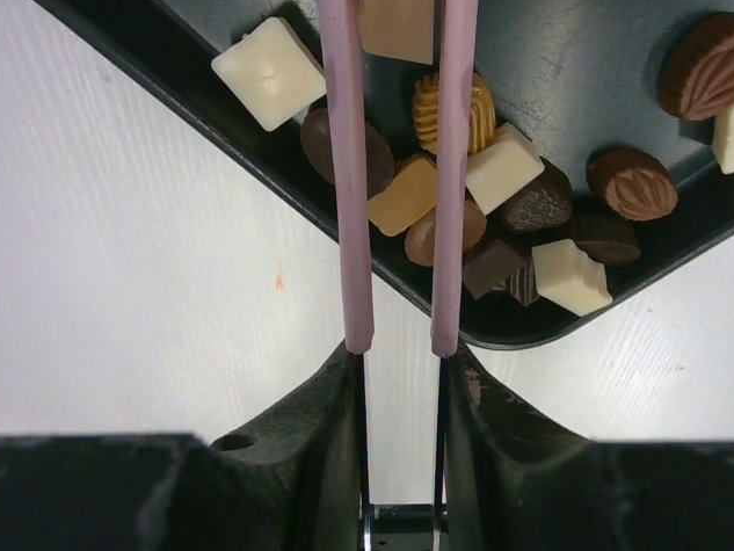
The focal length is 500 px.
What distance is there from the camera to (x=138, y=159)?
7.98 inches

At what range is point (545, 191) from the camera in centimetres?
18.5

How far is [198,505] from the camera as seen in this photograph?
37mm

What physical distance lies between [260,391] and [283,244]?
10.2 centimetres

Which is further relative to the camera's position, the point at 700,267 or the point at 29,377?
the point at 29,377

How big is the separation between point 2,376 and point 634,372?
34.4cm

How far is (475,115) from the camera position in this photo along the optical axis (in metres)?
0.165

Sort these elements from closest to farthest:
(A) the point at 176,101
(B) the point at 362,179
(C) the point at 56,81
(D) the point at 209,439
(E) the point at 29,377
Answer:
(B) the point at 362,179, (A) the point at 176,101, (C) the point at 56,81, (E) the point at 29,377, (D) the point at 209,439

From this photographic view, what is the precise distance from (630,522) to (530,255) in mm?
173

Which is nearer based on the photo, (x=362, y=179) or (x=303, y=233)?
(x=362, y=179)

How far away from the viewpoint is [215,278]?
238mm

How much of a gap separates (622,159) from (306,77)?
0.120 metres

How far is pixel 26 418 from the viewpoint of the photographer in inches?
12.05

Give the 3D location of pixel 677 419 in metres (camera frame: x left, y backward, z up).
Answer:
(-0.192, -0.291, -0.089)

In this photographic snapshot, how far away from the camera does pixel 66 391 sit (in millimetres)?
290

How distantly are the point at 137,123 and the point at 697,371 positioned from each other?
30.2cm

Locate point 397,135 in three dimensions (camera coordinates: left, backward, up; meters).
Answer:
(-0.012, -0.189, 0.053)

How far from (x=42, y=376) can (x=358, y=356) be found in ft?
0.783

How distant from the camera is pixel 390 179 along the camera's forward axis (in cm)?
18.3

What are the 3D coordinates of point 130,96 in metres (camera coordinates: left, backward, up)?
(0.085, -0.188, 0.064)

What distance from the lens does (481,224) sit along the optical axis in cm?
19.0

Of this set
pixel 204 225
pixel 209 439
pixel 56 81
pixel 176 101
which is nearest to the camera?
pixel 176 101

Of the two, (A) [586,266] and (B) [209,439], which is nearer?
(A) [586,266]
